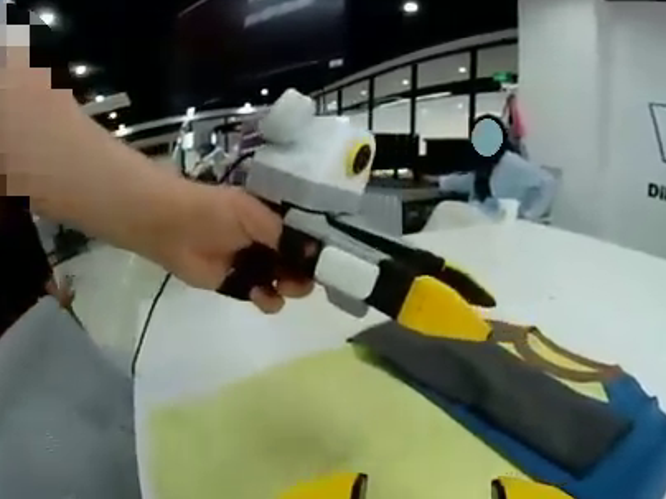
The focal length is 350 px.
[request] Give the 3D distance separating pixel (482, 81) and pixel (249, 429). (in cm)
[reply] 418.9cm
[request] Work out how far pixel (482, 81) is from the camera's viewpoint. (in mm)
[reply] 3457mm
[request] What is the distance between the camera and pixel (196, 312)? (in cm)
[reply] 54.6cm
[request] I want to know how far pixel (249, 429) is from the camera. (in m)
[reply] 0.275m
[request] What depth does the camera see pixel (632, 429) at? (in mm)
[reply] 182mm
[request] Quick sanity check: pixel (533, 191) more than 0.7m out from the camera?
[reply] yep
